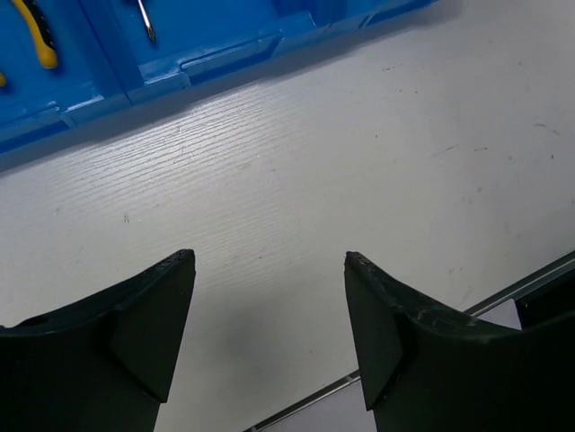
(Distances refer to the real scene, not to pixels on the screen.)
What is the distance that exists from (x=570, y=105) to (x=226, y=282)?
0.41 metres

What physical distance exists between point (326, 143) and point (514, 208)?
0.21m

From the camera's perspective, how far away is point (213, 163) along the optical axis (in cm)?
28.9

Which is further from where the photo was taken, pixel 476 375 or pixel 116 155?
pixel 116 155

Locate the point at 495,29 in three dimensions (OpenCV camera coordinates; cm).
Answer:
(21.7, -19.2, 35.2)

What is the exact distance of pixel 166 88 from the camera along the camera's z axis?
246mm

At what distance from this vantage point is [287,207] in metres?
0.30

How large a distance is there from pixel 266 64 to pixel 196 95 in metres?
0.07

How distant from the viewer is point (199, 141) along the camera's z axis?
286 millimetres

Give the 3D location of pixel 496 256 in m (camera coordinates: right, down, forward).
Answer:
(0.221, 0.038, 0.358)

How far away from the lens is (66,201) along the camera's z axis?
0.867 ft

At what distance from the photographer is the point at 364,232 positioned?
0.32 meters

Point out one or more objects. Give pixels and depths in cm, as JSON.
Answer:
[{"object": "screwdriver shaft", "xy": [145, 22], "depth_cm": 26.5}]

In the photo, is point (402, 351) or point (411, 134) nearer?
point (402, 351)

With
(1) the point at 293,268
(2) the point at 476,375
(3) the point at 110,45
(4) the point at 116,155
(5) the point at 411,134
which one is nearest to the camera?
(2) the point at 476,375

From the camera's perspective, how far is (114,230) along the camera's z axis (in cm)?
27.2

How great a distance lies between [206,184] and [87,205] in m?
0.09

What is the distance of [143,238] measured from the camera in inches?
10.93
